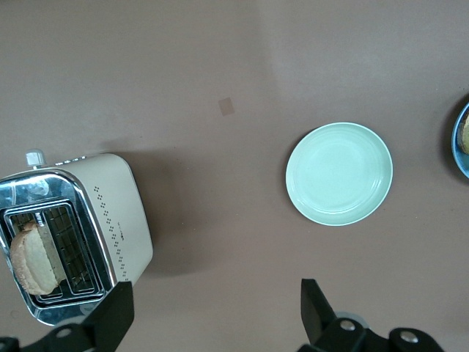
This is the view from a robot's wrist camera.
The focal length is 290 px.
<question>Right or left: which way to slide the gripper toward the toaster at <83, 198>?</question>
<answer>left</answer>
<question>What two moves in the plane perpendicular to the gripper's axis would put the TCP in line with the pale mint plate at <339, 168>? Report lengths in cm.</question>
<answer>right by 20.8 centimeters, up by 4.9 centimeters</answer>
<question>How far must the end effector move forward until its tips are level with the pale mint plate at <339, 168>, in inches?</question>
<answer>15.3 inches</answer>
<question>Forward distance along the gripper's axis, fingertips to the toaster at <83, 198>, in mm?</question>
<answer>235 millimeters</answer>
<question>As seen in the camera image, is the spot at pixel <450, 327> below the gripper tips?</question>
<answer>yes</answer>
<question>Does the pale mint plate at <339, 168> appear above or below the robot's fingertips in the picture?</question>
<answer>above</answer>
